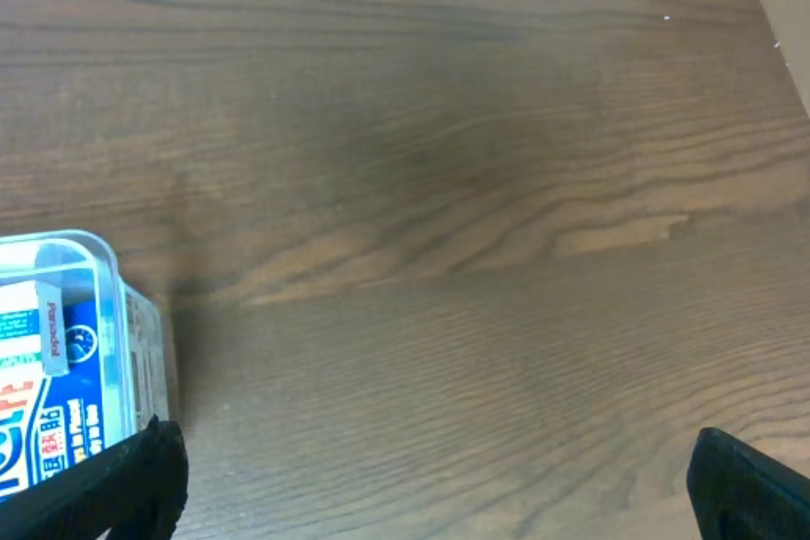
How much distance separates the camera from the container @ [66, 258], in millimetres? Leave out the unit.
257
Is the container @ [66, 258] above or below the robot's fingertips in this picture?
above
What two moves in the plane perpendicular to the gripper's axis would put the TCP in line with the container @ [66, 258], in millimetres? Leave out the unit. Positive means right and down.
-189, 25
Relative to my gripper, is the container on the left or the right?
left
